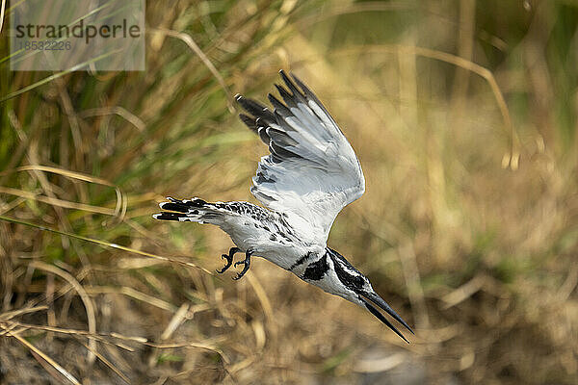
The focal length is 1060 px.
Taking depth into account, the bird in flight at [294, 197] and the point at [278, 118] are 2.9 in apart.
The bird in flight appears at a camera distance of 38.1 in.
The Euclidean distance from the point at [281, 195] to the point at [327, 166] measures 1.9 in.
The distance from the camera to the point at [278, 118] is 38.2 in.
